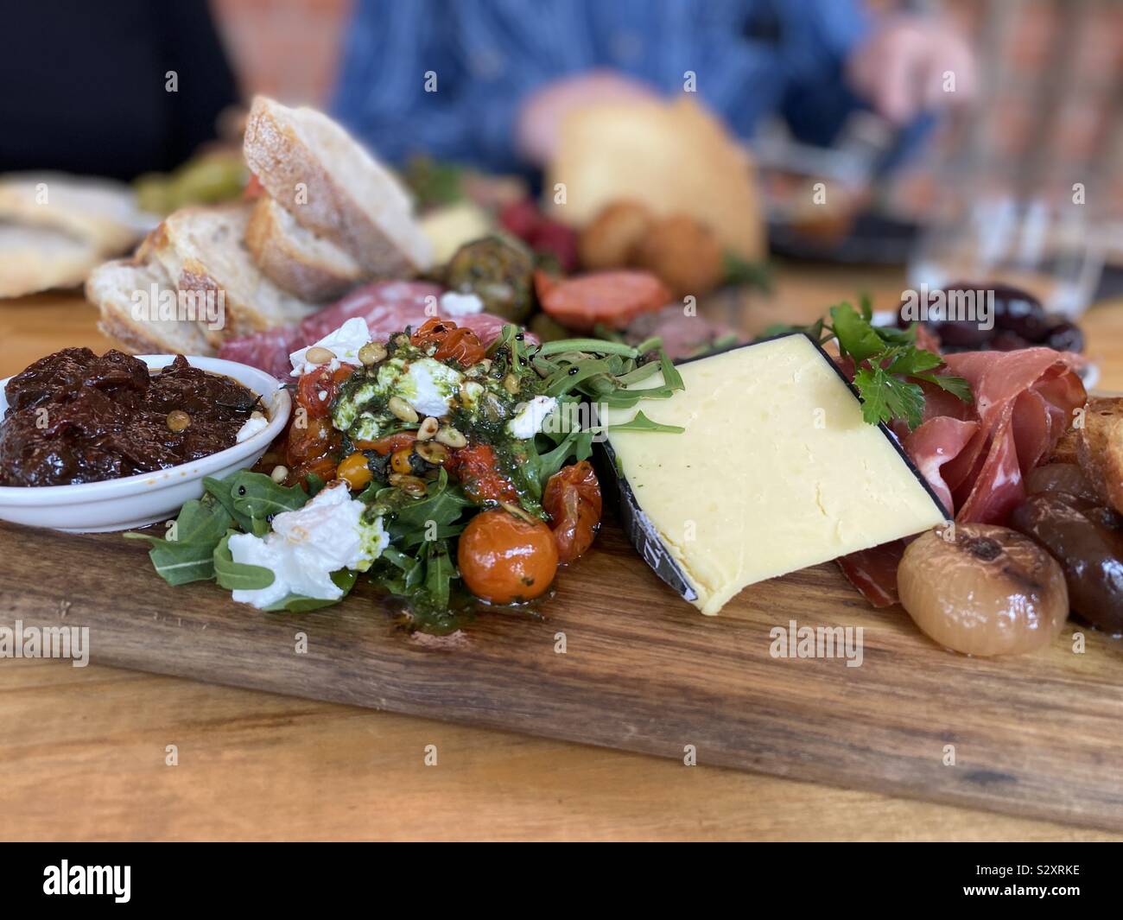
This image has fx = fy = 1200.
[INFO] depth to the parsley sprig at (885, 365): 317 millimetres
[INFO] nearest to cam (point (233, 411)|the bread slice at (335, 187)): point (233, 411)
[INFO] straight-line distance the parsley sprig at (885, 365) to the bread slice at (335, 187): 177 millimetres
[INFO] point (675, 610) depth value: 283 millimetres
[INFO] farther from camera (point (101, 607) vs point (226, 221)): point (226, 221)
